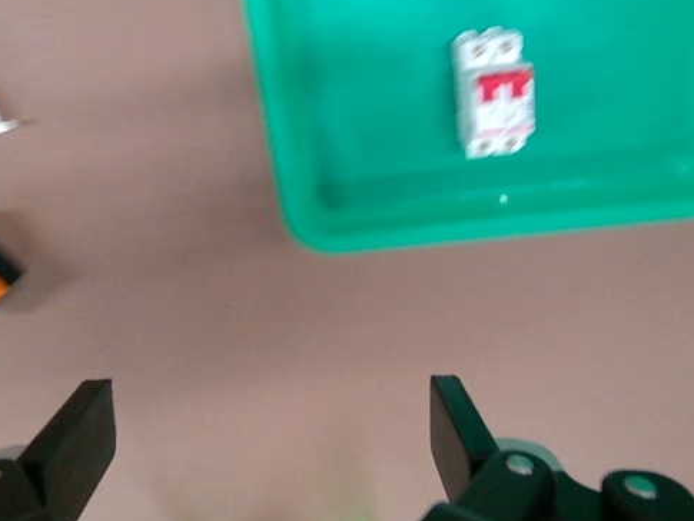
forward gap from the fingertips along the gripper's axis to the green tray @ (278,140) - 25.2 centimeters
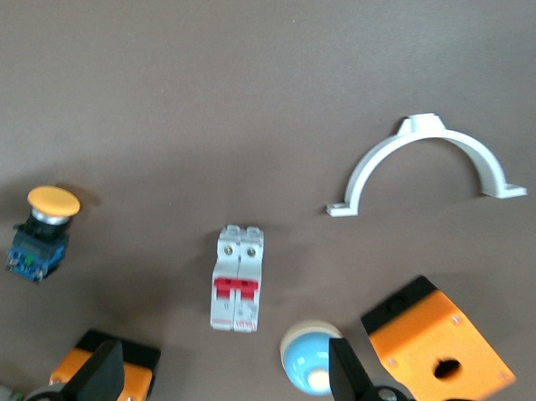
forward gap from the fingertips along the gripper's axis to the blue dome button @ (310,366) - 12.8 centimeters
